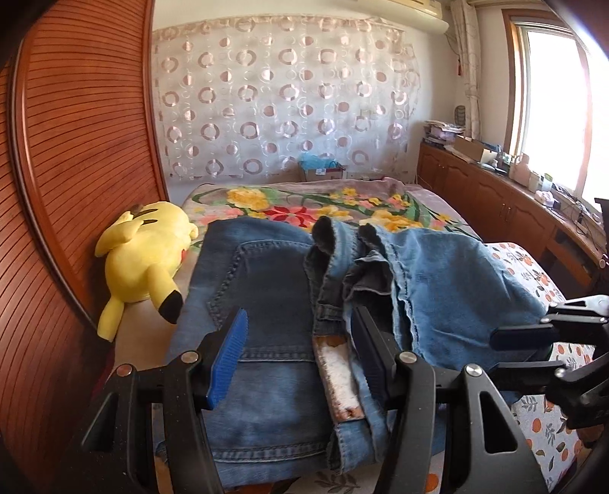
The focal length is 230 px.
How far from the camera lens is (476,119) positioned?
1.31 metres

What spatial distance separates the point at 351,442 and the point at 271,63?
1.99 metres

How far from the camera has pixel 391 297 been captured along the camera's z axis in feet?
0.60

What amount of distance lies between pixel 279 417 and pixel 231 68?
1.97 meters

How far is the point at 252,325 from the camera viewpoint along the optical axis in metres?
0.19

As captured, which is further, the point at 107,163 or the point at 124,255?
the point at 107,163

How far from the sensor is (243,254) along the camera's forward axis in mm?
246

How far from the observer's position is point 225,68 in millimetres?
1281

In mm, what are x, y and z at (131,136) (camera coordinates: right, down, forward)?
(-621, -440, 622)

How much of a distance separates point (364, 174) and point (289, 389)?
2038 mm

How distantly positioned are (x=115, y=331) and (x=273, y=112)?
1748 millimetres

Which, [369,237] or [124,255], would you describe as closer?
[369,237]

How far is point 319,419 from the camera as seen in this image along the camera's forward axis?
12.9 cm

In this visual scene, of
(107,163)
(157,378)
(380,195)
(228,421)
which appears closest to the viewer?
(157,378)

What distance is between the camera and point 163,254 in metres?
0.50

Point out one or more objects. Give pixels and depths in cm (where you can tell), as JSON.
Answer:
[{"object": "yellow plush toy", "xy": [144, 258], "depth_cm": 45.5}, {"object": "floral blanket", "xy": [304, 209], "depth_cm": 103.1}, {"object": "slatted wooden wardrobe", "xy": [76, 152]}]

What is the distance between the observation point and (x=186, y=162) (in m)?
1.69

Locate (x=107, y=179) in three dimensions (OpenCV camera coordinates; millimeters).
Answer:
(-589, -237, 517)
